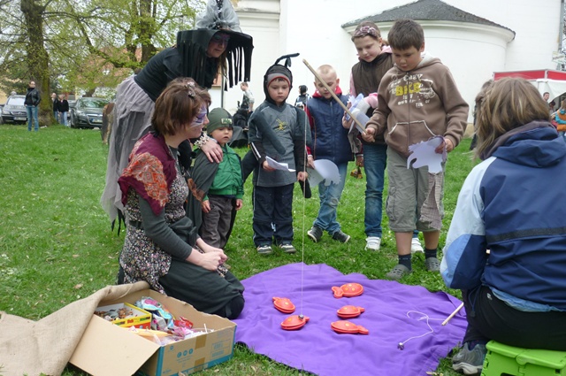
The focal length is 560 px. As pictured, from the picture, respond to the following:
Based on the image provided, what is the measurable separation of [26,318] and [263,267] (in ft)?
6.55

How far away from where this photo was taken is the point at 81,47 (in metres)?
22.0

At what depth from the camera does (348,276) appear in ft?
14.7

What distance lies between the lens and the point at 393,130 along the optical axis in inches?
177

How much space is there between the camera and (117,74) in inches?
999

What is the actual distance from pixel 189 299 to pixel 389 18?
18167 millimetres

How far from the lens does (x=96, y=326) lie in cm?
274

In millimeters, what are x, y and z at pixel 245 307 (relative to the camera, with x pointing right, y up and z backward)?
(-250, -793, -3736)

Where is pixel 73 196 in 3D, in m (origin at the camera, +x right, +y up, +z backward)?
(-2.82, -0.12, -7.60)

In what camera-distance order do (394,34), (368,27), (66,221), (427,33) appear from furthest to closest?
(427,33) → (66,221) → (368,27) → (394,34)

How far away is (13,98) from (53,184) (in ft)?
68.1

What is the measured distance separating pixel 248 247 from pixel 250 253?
19cm

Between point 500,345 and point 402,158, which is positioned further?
point 402,158

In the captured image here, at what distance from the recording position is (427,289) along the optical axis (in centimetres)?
418

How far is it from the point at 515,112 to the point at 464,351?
1.22 meters

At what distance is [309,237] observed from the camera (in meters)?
5.74

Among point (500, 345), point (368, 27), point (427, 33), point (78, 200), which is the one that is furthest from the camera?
point (427, 33)

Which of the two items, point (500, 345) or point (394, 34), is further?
point (394, 34)

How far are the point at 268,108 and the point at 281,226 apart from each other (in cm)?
111

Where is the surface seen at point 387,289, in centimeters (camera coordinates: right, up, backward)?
(78, -75, -417)

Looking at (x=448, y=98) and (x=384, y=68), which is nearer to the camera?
(x=448, y=98)

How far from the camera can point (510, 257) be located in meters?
2.53

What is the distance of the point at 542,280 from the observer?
245cm
